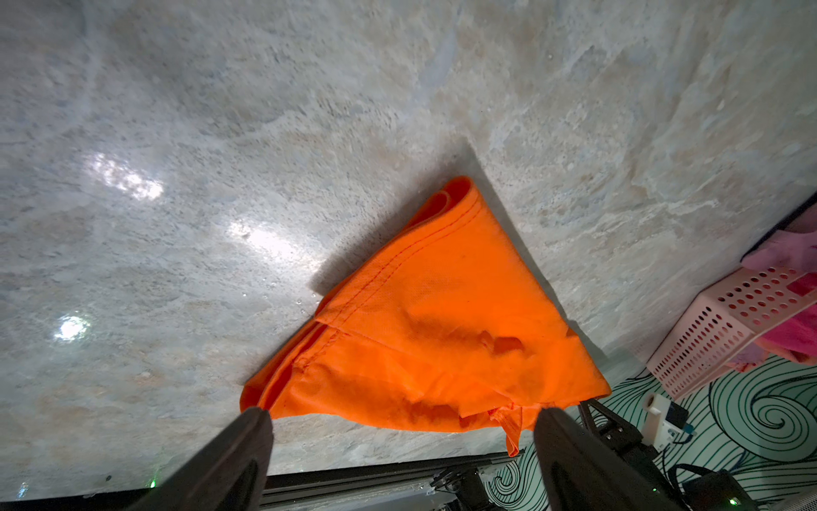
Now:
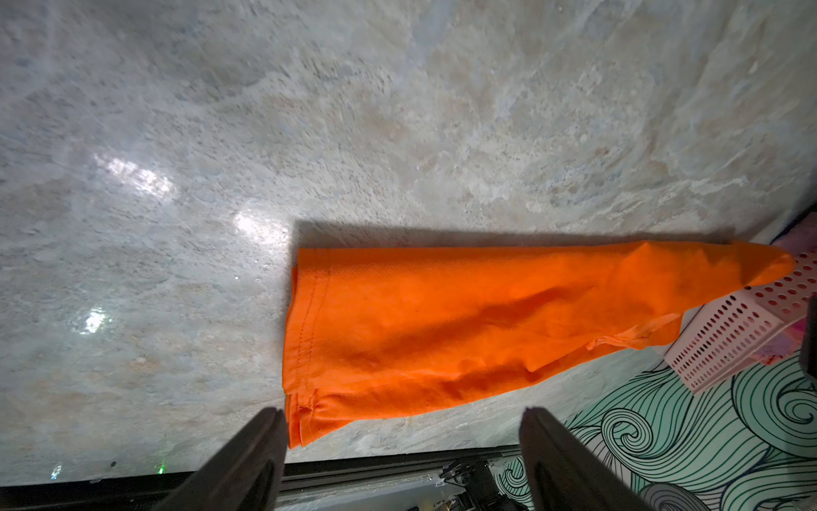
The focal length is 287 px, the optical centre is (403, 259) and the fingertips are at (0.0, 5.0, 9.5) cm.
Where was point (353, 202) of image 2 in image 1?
[358, 225]
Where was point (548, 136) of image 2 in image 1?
[538, 165]
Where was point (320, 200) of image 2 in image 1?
[327, 223]
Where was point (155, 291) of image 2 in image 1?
[165, 308]
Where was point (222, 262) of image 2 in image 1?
[231, 280]
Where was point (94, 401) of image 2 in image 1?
[96, 415]
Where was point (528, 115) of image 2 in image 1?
[520, 146]
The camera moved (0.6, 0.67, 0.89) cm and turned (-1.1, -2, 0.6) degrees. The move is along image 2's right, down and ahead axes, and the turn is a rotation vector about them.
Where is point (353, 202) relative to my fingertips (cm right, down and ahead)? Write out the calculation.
Match in image 1: (358, 225)
Lens distortion: small, but non-square pixels can throw off triangulation
Estimated depth ≈ 14.1 cm
Right of the camera ≈ -2.4 cm
Down from the camera ≈ -2.6 cm
From the fingertips = (right, down, depth) − fingertips = (-2.4, -2.6, 14.1) − (0.0, 5.0, 9.5) = (-2.4, -7.6, 4.6) cm
Between the fingers? no
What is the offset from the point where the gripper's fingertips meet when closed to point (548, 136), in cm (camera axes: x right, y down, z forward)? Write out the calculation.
Match in image 1: (538, 165)
Lens distortion: small, but non-square pixels can throw off triangulation
Estimated depth ≈ 15.8 cm
Right of the camera ≈ 8.0 cm
Down from the camera ≈ -6.4 cm
From the fingertips = (right, down, depth) − fingertips = (8.0, -6.4, 15.8) − (0.0, 5.0, 9.5) = (8.0, -11.4, 6.3) cm
Between the fingers? no
